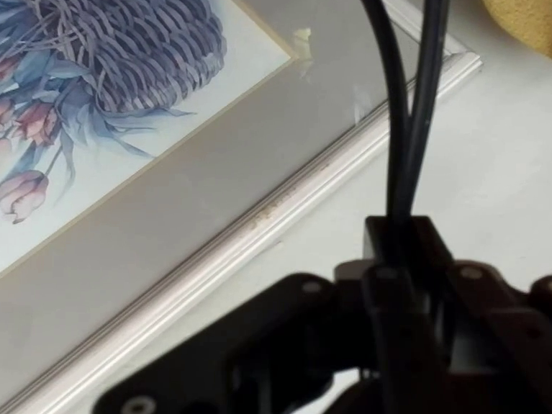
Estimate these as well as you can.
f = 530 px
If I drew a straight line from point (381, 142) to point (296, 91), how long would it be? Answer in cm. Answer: It's about 9.5 cm.
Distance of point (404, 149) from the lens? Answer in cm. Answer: I'd say 15.3 cm.
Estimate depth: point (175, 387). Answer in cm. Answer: That's 9.0 cm.
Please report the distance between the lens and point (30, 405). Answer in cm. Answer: I'd say 41.3 cm.
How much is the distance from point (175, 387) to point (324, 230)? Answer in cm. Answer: Around 36.4 cm, point to point.
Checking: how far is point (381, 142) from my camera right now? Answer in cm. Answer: Estimated at 45.9 cm.
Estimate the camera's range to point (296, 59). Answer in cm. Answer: The camera is 50.2 cm from point (296, 59).
